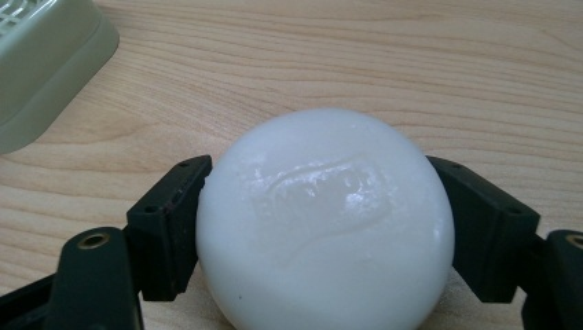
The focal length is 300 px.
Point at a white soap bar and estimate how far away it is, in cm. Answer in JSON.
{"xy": [325, 224], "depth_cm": 6.9}
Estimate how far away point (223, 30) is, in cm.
15.4
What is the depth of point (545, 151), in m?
0.112
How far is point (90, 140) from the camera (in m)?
0.130
